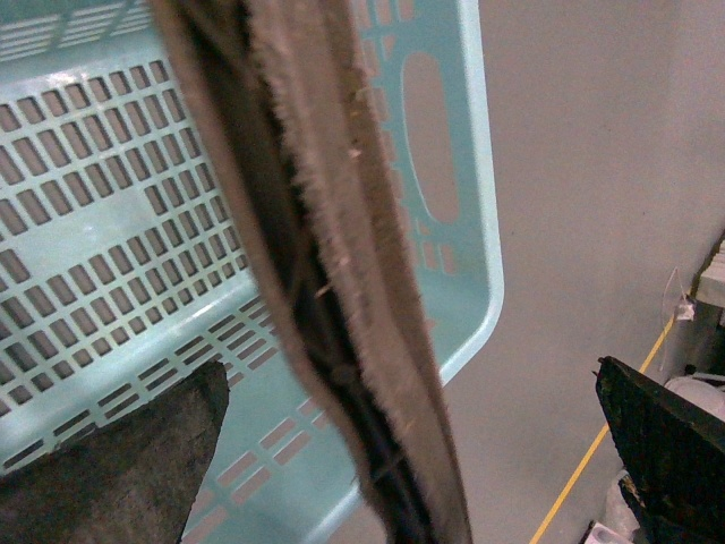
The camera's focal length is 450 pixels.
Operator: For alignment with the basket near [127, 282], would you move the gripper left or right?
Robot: left
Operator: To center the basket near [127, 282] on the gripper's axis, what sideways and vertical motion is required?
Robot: left by 17.6 cm, down by 9.3 cm
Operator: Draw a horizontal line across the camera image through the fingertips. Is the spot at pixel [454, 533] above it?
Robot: no
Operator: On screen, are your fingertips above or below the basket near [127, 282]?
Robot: below
